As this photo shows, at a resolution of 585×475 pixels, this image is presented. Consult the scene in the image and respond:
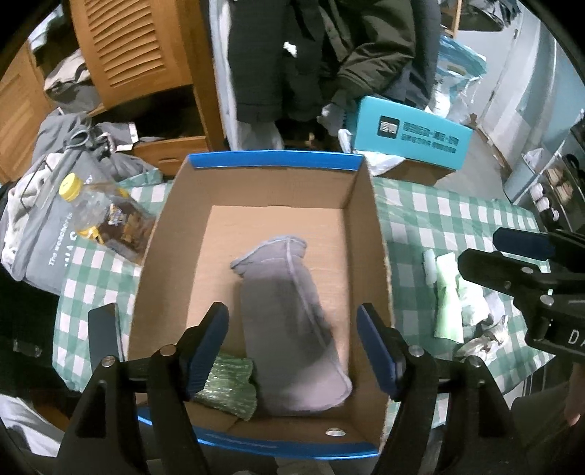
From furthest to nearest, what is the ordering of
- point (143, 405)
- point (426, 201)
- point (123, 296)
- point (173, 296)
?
point (426, 201) → point (123, 296) → point (173, 296) → point (143, 405)

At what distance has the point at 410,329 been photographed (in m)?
0.255

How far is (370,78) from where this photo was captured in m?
0.347

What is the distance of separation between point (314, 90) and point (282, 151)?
33.1 cm

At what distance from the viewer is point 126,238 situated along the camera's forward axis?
0.226 metres

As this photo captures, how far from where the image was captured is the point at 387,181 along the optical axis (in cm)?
35.4

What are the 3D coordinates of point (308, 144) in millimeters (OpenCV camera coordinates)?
(64, -376, 772)

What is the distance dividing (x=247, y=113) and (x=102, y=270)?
45.9 centimetres

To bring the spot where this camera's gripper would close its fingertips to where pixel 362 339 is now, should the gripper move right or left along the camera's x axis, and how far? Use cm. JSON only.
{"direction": "right", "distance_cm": 3.5}

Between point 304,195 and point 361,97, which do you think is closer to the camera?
point 304,195

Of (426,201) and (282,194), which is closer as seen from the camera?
(282,194)

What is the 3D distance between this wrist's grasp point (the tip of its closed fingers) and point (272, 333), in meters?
0.102

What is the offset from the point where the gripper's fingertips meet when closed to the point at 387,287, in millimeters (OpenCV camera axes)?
(79, -1, 40)

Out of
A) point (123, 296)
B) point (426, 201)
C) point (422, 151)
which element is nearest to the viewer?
point (123, 296)

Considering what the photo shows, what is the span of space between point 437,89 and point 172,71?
0.706 metres

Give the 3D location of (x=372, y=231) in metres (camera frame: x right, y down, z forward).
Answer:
(0.081, -0.014, 0.214)

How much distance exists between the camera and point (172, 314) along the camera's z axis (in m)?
0.232

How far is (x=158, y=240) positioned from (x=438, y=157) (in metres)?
0.632

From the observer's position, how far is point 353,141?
1.532 feet

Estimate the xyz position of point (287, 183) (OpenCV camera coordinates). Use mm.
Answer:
(-4, -83, 292)

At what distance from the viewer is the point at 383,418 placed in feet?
0.416

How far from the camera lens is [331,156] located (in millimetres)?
241

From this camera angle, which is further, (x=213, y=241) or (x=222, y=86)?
(x=222, y=86)

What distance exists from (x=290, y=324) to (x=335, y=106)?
556 millimetres

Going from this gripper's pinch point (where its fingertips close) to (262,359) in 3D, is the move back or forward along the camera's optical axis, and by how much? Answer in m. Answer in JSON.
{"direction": "forward", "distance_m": 0.081}

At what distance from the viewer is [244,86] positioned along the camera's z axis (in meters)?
0.410

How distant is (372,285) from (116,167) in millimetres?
866
